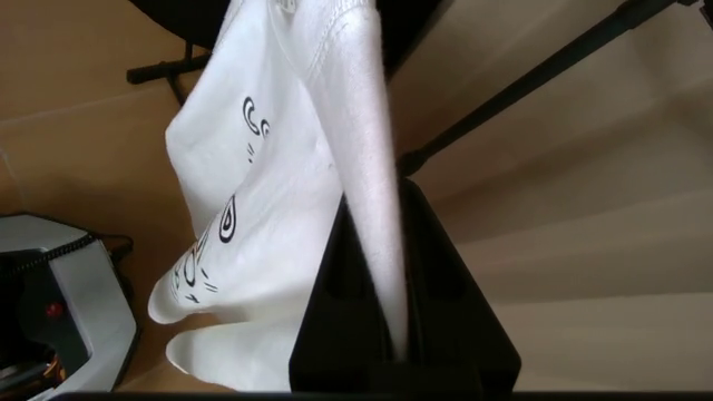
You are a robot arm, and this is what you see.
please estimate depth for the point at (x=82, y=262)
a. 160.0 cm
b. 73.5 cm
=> b
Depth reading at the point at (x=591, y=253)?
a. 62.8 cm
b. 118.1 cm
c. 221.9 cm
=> a
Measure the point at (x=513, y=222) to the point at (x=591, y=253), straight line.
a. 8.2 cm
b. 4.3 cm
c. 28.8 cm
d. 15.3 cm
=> d
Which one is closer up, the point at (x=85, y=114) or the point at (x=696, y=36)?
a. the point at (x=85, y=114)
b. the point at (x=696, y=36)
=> b
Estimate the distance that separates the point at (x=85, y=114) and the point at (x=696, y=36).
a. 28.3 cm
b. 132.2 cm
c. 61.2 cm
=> b
